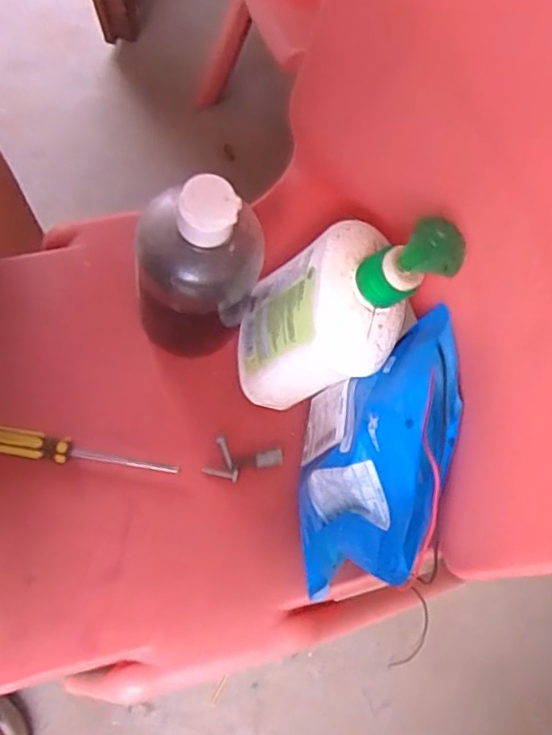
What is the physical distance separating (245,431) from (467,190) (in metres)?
0.216

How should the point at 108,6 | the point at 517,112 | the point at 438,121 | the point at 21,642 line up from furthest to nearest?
the point at 108,6 > the point at 21,642 > the point at 438,121 > the point at 517,112

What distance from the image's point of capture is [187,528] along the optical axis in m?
0.386

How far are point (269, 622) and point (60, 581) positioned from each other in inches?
5.20

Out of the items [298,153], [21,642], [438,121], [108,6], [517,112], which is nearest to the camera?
[517,112]

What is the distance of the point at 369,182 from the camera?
36.1cm

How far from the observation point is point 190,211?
11.68 inches

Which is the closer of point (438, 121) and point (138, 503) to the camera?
point (438, 121)

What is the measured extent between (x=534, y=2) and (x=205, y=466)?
314 mm

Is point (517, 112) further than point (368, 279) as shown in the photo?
No

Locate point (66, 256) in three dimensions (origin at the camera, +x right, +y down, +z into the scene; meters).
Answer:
(-0.157, -0.083, 0.438)

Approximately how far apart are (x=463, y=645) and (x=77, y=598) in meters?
0.451

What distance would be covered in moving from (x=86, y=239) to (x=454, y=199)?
0.899 feet

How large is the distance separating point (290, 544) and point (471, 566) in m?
0.144

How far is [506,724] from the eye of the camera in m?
0.614

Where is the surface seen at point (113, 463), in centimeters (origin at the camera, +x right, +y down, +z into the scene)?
(-10.9, 6.5, 39.4)

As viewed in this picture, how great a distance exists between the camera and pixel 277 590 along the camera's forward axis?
14.61 inches

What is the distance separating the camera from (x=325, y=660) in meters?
0.634

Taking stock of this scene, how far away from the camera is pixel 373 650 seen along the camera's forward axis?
2.053 feet

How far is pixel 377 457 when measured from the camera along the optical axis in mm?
317

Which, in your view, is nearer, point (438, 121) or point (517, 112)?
point (517, 112)

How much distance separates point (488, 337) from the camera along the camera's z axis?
0.299 m

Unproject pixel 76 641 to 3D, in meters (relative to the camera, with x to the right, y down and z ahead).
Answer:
(-0.119, 0.163, 0.348)
